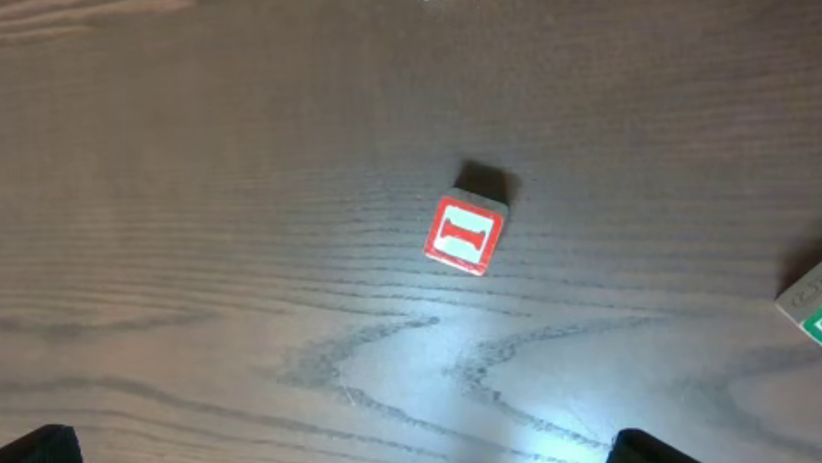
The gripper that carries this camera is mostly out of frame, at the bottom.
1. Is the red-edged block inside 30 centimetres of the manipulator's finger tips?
Yes.
